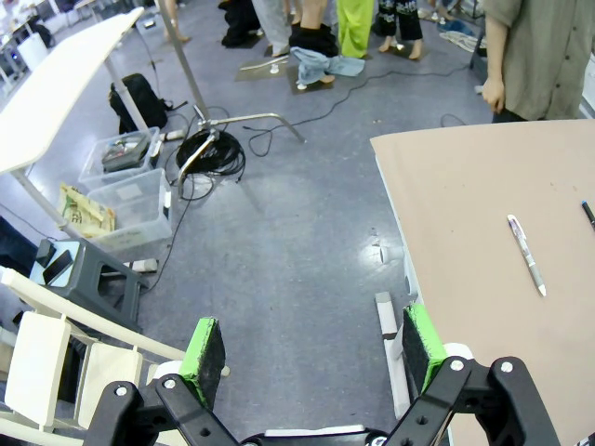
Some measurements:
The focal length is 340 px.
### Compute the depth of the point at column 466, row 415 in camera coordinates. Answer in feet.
1.1 ft

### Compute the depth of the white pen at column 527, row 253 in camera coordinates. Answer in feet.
1.4 ft

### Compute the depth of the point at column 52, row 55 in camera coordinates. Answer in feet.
4.7 ft

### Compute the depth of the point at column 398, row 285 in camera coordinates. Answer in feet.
4.4 ft

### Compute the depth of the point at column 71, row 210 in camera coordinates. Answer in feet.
4.9 ft

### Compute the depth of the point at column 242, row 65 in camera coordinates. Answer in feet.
8.3 ft

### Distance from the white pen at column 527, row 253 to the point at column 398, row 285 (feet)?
3.1 ft

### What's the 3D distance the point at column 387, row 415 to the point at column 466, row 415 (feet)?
2.9 ft

